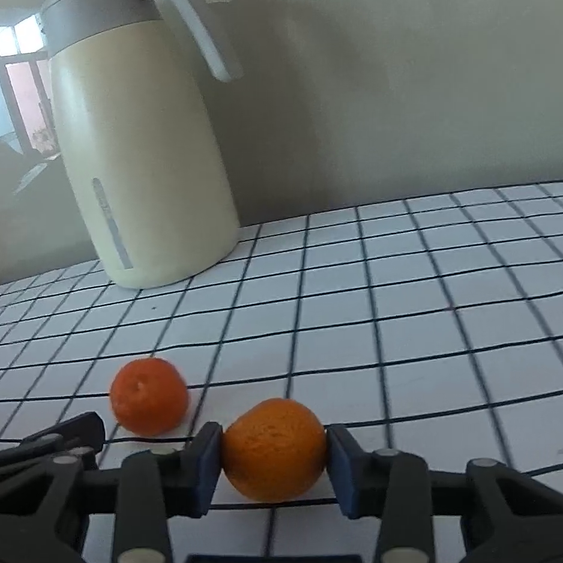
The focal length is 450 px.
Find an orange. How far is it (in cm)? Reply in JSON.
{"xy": [274, 449], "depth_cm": 12.2}
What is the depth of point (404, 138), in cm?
40.3
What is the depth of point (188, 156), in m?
0.328
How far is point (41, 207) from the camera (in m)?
0.485
